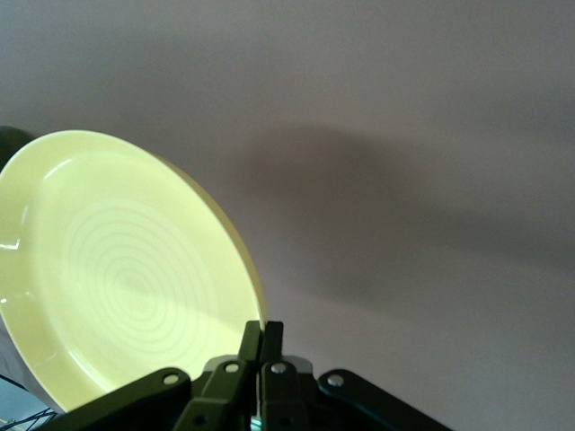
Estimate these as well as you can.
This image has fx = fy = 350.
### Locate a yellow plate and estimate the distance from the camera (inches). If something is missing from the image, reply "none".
[127, 286], 8.0 in

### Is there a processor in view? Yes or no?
no

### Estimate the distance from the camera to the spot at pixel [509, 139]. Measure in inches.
about 10.8 in

